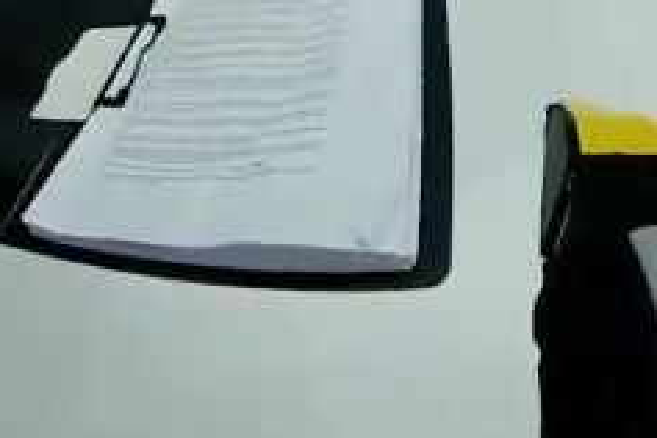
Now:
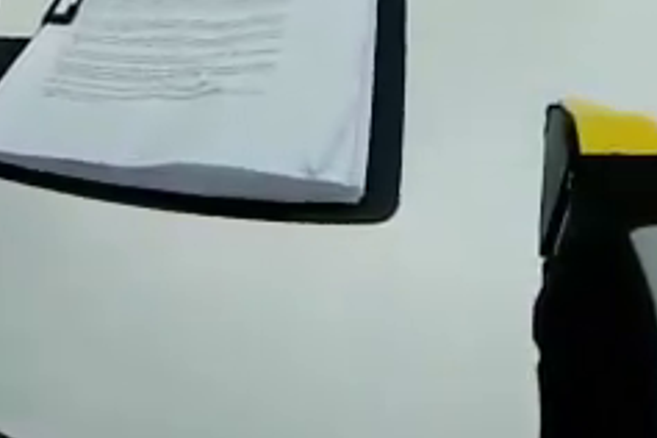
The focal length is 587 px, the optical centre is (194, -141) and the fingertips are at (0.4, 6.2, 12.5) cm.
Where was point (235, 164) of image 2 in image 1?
[290, 240]
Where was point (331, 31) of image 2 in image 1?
[378, 104]
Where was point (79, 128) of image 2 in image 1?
[137, 211]
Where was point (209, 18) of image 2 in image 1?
[259, 96]
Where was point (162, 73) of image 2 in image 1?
[215, 154]
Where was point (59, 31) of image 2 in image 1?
[112, 115]
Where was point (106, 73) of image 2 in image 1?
[160, 155]
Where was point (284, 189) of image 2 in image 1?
[339, 262]
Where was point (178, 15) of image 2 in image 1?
[229, 95]
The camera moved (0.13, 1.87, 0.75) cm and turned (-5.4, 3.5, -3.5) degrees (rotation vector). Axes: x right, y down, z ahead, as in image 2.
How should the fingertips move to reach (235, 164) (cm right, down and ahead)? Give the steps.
Same point in image 1: (290, 240)
Lens distortion: too large to triangulate
Depth by eye ≈ 23.4 cm
Right of the camera ≈ 1.8 cm
Down from the camera ≈ 13.5 cm
Offset = (right, down, depth) − fingertips = (1.8, 13.5, 23.4) − (0.4, 6.2, 12.5) = (1.4, 7.3, 10.9) cm
Would the fingertips close on that exact spot? no
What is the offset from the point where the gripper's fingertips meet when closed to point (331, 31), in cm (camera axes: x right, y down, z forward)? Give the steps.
Same point in image 1: (378, 104)
Lens distortion: too large to triangulate
Depth by eye ≈ 29.5 cm
Right of the camera ≈ 7.2 cm
Down from the camera ≈ 9.1 cm
Offset = (right, down, depth) − fingertips = (7.2, 9.1, 29.5) − (0.4, 6.2, 12.5) = (6.8, 2.9, 17.0) cm
Would the fingertips close on that exact spot? no
